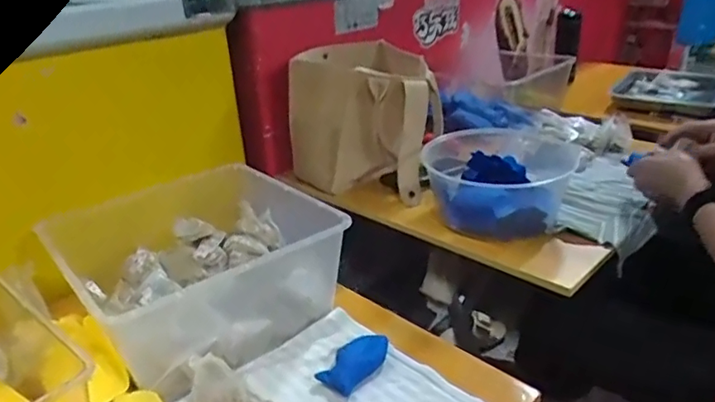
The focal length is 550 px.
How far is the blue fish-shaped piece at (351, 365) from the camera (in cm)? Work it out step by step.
Opposite edges: (329, 388), (382, 335)
Physical size ≈ 8.6 cm
Size in the image = √((382 - 329)² + (388 - 335)²) = 75 px
Depth = focal length × physical size / size in the image = 550 × 8.6 / 75 = 63.1 cm
